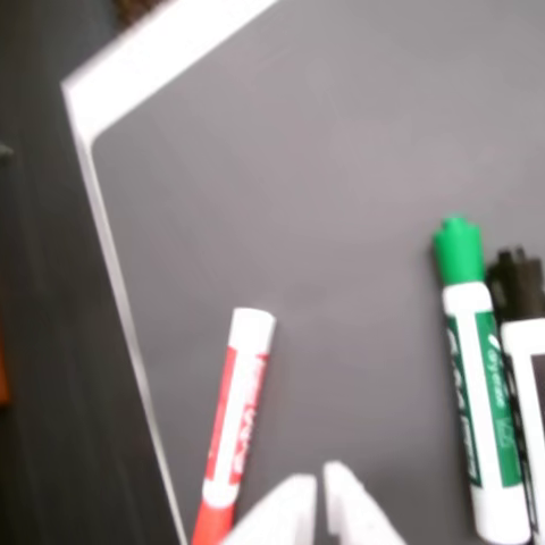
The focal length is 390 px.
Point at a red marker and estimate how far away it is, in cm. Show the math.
Location: (233, 426)
Endpoints: (213, 424), (252, 431)
Size in pixels = sqrt((252 - 213)^2 + (431 - 424)^2) = 40 px
Real size: about 1.9 cm
Distance = focal length * real size / size in pixels = 390 * 1.9 / 40 = 18.5 cm
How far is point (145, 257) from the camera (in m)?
0.248
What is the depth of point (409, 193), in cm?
18.9
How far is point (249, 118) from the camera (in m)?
0.229
